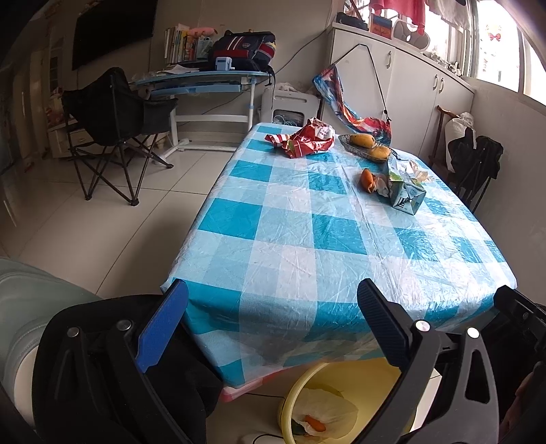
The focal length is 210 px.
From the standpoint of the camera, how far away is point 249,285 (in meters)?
0.152

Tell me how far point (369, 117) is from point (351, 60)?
39.5 centimetres

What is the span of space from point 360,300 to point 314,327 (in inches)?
2.19

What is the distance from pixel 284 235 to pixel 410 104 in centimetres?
147.3

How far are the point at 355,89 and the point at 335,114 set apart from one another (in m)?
0.223

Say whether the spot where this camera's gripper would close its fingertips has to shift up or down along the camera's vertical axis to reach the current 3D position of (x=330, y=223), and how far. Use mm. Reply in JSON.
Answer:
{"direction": "up", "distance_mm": 33}

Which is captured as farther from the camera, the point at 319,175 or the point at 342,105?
the point at 342,105

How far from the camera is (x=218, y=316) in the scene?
14.8 cm

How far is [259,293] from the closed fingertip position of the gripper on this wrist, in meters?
0.025

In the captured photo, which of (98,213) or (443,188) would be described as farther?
(98,213)

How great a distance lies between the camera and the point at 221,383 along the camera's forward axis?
0.190m

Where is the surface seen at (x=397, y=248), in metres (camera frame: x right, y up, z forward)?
(0.140, -0.029, 0.202)

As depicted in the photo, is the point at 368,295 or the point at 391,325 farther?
the point at 368,295

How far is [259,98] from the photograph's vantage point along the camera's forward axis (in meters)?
1.220

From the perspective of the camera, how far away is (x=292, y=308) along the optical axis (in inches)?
5.56

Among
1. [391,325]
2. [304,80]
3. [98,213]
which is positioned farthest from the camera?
[304,80]

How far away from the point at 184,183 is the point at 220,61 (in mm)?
683

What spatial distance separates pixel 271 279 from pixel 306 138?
315 millimetres

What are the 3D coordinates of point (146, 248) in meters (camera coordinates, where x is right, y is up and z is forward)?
(-0.482, -0.101, 0.708)

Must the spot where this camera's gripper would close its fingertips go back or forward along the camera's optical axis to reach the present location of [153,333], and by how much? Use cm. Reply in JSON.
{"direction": "back", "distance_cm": 6.4}

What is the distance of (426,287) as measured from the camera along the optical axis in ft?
0.517

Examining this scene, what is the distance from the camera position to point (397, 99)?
3.349ft

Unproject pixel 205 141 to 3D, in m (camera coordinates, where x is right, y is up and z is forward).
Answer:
(-0.516, 0.631, 1.516)

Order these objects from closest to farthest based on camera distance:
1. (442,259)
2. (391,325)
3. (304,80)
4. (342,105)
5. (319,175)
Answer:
(391,325) → (442,259) → (319,175) → (342,105) → (304,80)

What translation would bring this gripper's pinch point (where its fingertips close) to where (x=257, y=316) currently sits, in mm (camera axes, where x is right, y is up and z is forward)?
(-10, -33, 11)

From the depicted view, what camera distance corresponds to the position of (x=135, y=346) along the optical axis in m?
0.055

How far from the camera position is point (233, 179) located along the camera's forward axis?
0.893 feet
